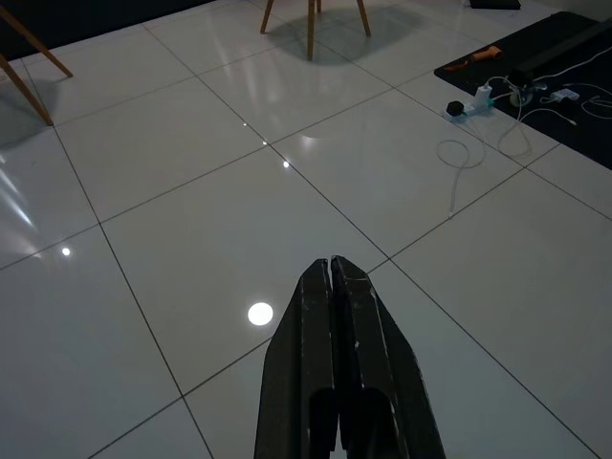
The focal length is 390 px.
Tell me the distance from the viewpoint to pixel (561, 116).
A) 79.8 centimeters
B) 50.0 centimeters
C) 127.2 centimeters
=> C) 127.2 centimeters
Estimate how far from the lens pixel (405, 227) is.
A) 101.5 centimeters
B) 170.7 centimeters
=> A) 101.5 centimeters
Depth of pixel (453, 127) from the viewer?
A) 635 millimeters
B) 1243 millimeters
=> B) 1243 millimeters
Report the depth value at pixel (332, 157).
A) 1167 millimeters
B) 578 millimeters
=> A) 1167 millimeters
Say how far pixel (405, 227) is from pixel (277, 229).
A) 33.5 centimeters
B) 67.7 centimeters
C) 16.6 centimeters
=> A) 33.5 centimeters
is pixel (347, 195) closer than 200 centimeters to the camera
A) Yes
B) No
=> A) Yes
